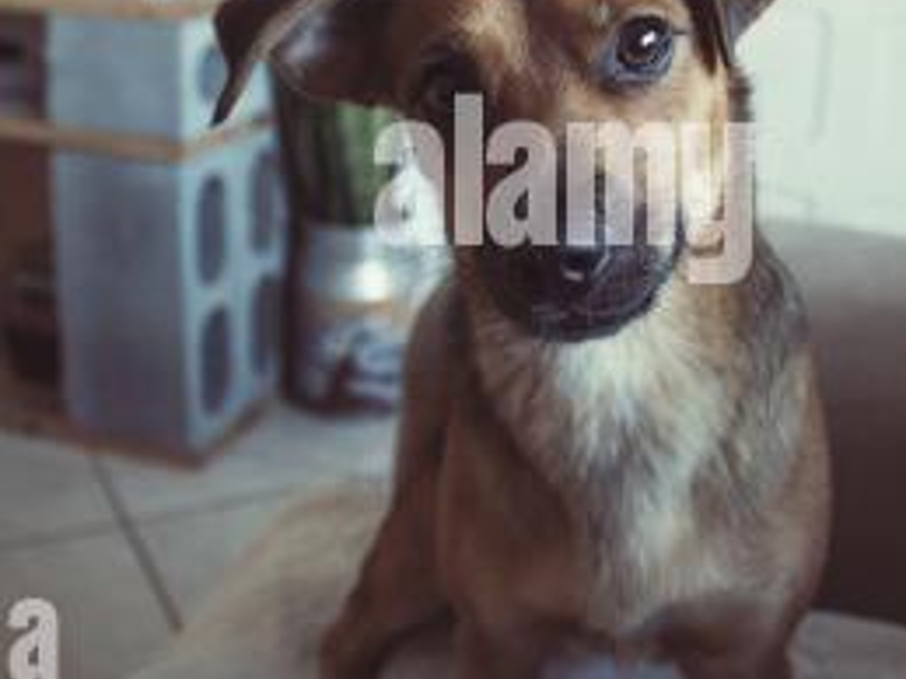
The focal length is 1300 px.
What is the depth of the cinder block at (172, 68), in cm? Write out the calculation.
Edges: (46, 74), (269, 81)
True size ~ 34.4 cm
Apparent size = sqrt((269 - 46)**2 + (81 - 74)**2) = 223 px
Distance from the camera = focal length * true size / apparent size = 1300 * 34.4 / 223 = 200.5 cm
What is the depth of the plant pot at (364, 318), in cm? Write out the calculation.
Edges: (364, 226), (364, 412)
True size ~ 31.5 cm
Apparent size = 412 - 226 = 186 px
Distance from the camera = focal length * true size / apparent size = 1300 * 31.5 / 186 = 220.2 cm
